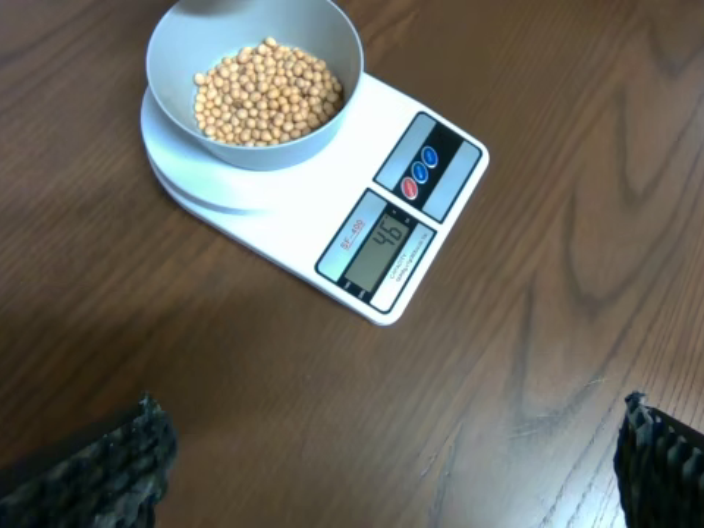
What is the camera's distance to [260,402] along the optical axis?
0.973ft

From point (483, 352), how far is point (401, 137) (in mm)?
158

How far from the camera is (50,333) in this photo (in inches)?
12.16

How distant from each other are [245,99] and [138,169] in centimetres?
9.7

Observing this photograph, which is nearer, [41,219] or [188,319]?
[188,319]

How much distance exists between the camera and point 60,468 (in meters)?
0.073

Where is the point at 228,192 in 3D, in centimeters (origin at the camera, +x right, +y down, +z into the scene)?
(-7.6, -4.4, 30.5)

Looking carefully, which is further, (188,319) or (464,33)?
(464,33)

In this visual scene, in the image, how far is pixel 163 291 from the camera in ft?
1.045

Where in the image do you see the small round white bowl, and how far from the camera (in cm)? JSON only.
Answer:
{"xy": [326, 35], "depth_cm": 30.9}

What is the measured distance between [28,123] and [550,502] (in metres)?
0.432

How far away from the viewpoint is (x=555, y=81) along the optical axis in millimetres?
380

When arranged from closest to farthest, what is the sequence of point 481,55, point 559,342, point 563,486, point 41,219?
1. point 563,486
2. point 559,342
3. point 41,219
4. point 481,55

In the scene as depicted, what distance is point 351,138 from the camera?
1.078 ft

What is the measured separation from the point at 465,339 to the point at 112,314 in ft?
0.740

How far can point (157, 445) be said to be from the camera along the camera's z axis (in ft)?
0.326

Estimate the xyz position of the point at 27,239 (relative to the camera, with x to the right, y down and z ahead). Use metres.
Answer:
(-0.209, -0.016, 0.328)

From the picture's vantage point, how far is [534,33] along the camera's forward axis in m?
0.395
